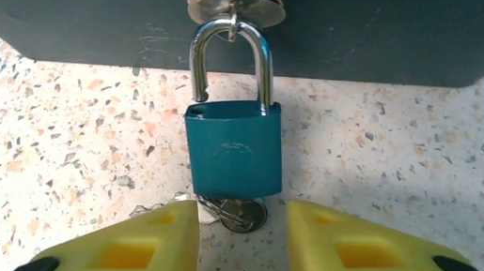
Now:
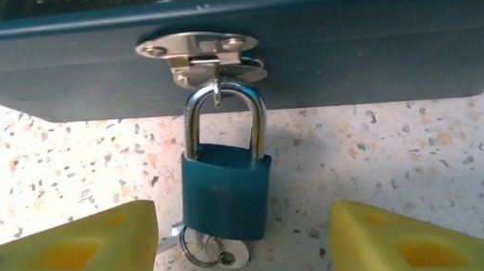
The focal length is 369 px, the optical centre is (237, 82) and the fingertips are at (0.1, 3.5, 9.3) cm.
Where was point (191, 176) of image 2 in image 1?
[196, 135]
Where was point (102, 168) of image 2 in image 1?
[93, 131]
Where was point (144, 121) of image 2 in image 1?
[144, 86]
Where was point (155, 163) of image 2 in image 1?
[152, 132]
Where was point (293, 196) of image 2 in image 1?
[298, 179]
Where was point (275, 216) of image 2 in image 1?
[279, 198]
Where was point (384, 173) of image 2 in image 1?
[390, 164]
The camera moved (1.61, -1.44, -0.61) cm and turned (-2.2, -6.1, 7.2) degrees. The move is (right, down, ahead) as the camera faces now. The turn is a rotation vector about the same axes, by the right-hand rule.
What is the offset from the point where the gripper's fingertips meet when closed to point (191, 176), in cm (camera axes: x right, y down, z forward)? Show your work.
In image 1: (196, 135)
Lens distortion: small
Without the rotation = (196, 135) rotated by (2.2, 6.1, -7.2) degrees = (241, 123)
Parallax in y = 123 − 176 = -53 px
Pixels from centre = 123 − 82 = 41 px
Depth = (focal length × move down − pixels from centre × move ahead) ÷ parallax = (369 × (-1.44) − 41 × (-0.61)) ÷ (-53) = (-531.36 − (-25.01)) ÷ (-53) = -506.35 ÷ (-53) = 9.6 cm
Right of the camera = (x − centre x) × depth ÷ focal length = (191 − 237) × 9.6 ÷ 369 = -1.2 cm
Down from the camera = (y − centre y) × depth ÷ focal length = (176 − 82) × 9.6 ÷ 369 = 2.4 cm
From the fingertips = (right, down, depth) − fingertips = (-1.2, 2.4, 9.6) − (0.1, 3.5, 9.3) = (-1.3, -1.1, 0.3) cm
Between the fingers? maybe
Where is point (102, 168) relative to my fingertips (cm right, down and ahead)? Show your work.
In image 1: (93, 131)
Lens distortion: small
Without the rotation = (93, 131) rotated by (2.2, 6.1, -7.2) degrees = (143, 130)
Parallax in x = 143 − 102 = 41 px
Pixels from centre = 143 − 237 = -94 px
Depth = (focal length × move right − pixels from centre × move ahead) ÷ parallax = (369 × 1.61 − (-94) × (-0.61)) ÷ 41 = (594.09 − 57.34) ÷ 41 = 536.75 ÷ 41 = 13.1 cm
Right of the camera = (x − centre x) × depth ÷ focal length = (102 − 237) × 13.1 ÷ 369 = -4.8 cm
Down from the camera = (y − centre y) × depth ÷ focal length = (168 − 82) × 13.1 ÷ 369 = 3.1 cm
From the fingertips = (right, down, depth) − fingertips = (-4.8, 3.1, 13.1) − (0.1, 3.5, 9.3) = (-4.9, -0.4, 3.8) cm
Between the fingers? no
